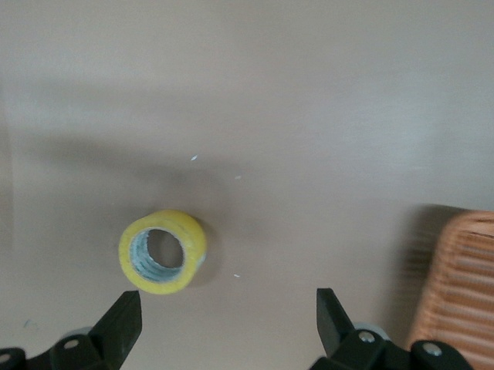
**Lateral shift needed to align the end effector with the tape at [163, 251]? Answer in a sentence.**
My estimate is 11.3 cm left.

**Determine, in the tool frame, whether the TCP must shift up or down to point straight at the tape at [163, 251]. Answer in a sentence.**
Move the gripper down.

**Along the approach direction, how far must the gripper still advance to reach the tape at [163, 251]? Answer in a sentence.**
That'd be 27.3 cm.

